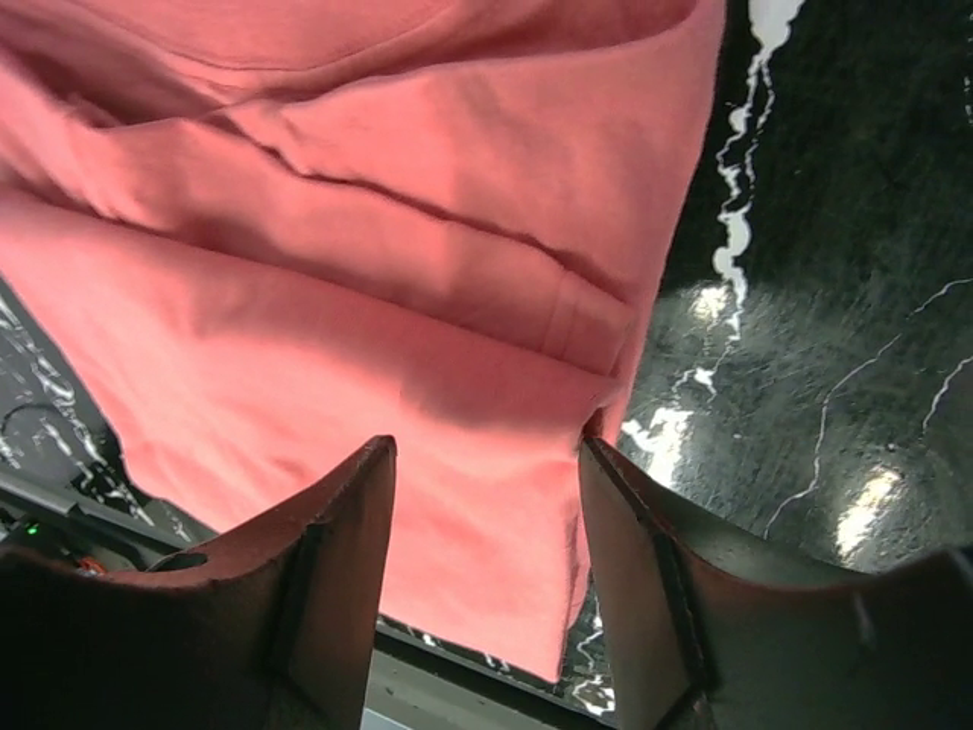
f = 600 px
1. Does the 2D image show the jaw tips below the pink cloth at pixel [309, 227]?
Yes.
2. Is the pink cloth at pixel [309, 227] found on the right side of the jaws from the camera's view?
No.
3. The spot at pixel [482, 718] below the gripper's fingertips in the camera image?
Yes.
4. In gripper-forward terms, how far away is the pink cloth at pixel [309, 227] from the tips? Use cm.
6.1 cm.
